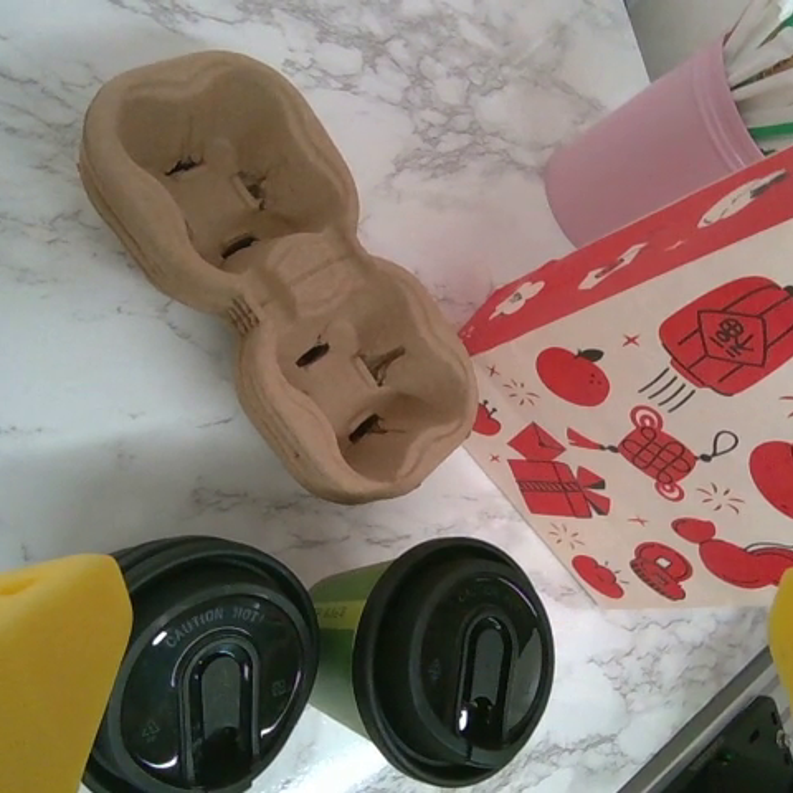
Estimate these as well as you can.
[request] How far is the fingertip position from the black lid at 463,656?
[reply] 15.0 cm
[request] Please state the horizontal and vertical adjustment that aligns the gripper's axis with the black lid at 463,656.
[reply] 0.4 cm right, 12.2 cm down
